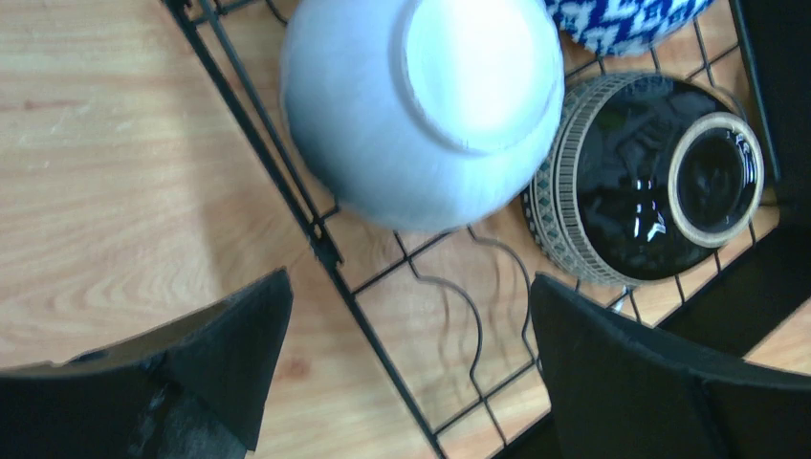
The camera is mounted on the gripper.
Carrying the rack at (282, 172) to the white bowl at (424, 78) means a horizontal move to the right in the frame.
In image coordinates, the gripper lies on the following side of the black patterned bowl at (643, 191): left.
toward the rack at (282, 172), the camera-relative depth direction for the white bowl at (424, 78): farther
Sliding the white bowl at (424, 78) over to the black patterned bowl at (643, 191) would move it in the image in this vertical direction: down.
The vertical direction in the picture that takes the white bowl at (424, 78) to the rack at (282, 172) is down.
